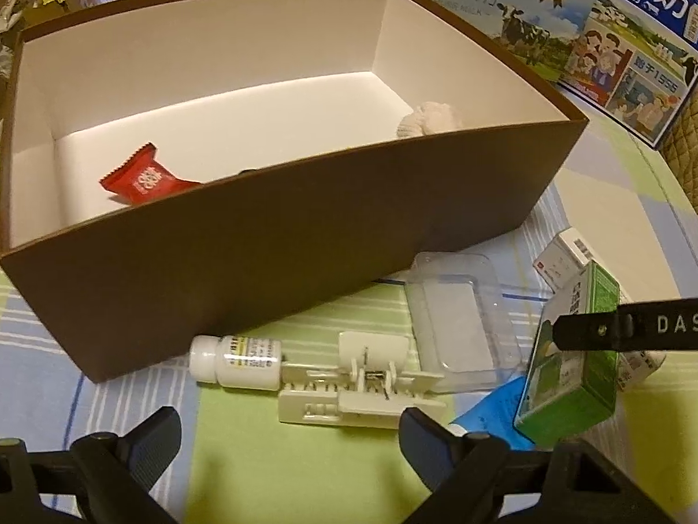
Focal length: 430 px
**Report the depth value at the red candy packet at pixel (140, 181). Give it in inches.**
Approximately 10.8 in

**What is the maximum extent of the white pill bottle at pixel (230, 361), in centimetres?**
Approximately 4.8 cm

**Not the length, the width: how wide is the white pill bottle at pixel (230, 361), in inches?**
Approximately 1.0 in

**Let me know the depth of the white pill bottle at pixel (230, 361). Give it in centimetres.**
Approximately 21.5 cm

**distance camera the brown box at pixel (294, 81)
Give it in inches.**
Approximately 15.5 in

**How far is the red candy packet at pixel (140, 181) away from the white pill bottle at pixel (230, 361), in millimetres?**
Approximately 146 mm

